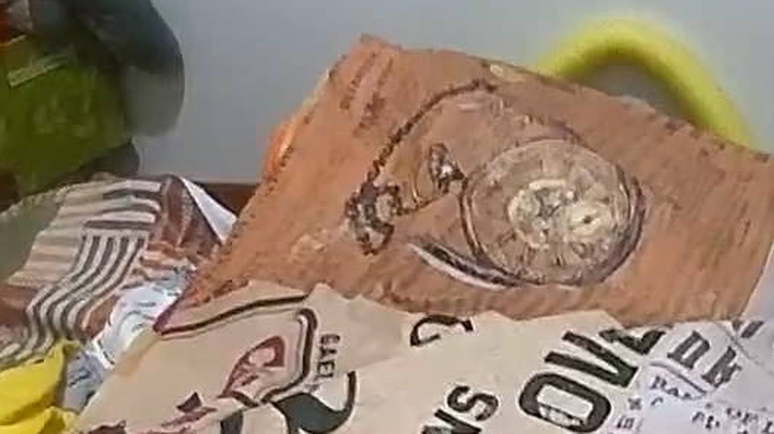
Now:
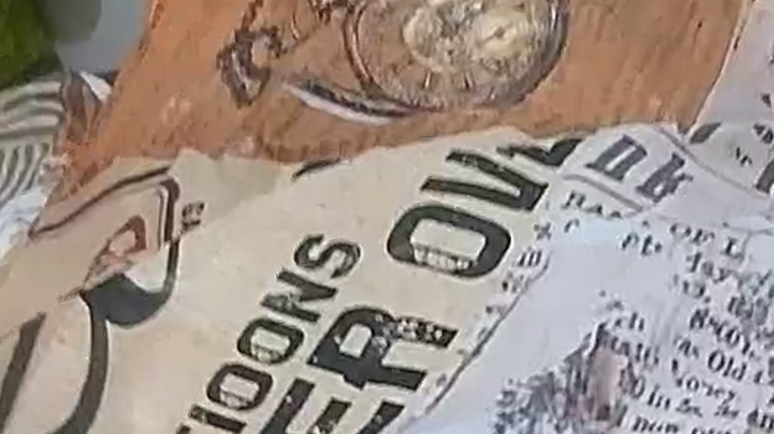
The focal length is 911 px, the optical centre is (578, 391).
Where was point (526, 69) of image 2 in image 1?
[607, 255]
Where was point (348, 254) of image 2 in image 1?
[489, 404]
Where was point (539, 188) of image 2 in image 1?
[632, 369]
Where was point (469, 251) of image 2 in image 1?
[580, 413]
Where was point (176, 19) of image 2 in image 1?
[305, 163]
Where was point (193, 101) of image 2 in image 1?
[323, 242]
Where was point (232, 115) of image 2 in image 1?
[360, 260]
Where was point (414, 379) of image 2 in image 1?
out of view
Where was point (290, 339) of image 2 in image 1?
out of view
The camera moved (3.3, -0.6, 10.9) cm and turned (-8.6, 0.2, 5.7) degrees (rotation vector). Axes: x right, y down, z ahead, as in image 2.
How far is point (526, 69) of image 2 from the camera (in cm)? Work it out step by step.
Same point in image 1: (607, 255)
Lens distortion: too large to triangulate
Depth ≈ 47.7 cm
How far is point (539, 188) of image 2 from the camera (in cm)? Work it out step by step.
Same point in image 1: (632, 369)
Lens distortion: small
Without the rotation = (632, 369) rotated by (8.6, -0.2, -5.7) degrees = (620, 226)
Shift in x = 620 - 539 = 81 px
Pixels from centre = 620 - 578 = 42 px
Depth = (focal length × move right - pixels from centre × move ahead) / shift = (911 × 3.3 - 42 × 10.9) / 81 = (3006.3 - 457.8) / 81 = 2548.5 / 81 = 31.5 cm
